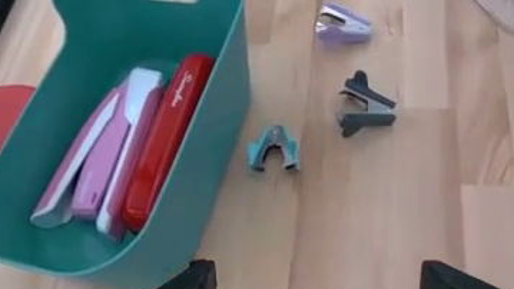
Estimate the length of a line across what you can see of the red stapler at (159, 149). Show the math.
Physical span ≈ 16.1 cm
Edge pixels: (127, 226), (198, 56)
Apparent span = √((198 − 127)² + (226 − 56)²) = 184 px
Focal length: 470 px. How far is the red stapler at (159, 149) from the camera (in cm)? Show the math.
Distance from the camera = focal length × physical span ÷ apparent span = 470 × 16.1 ÷ 184 = 41.1 cm
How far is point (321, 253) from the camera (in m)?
0.384
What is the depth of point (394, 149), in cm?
41.8
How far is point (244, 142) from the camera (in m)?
0.442
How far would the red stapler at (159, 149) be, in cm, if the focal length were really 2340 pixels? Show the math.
Distance from the camera = focal length × physical span ÷ apparent span = 2340 × 16.1 ÷ 184 = 204.8 cm
